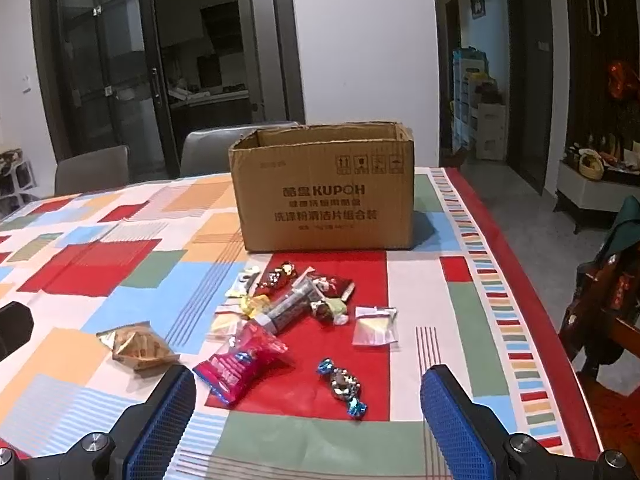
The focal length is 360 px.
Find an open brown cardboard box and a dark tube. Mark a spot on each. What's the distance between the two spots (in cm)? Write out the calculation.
Open brown cardboard box: at (324, 193), depth ≈ 45.3 cm
Dark tube: at (288, 308), depth ≈ 37.4 cm
Offset in the image plane ≈ 14.2 cm
Depth offset = 45.3 - 37.4 = 7.9 cm
Straight-line distance = sqrt(offset in the image plane^2 + depth offset^2) = sqrt(14.2^2 + 7.9^2) = 16.2 cm
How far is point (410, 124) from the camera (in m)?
1.466
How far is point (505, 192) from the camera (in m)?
2.594
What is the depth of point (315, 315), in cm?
37.4
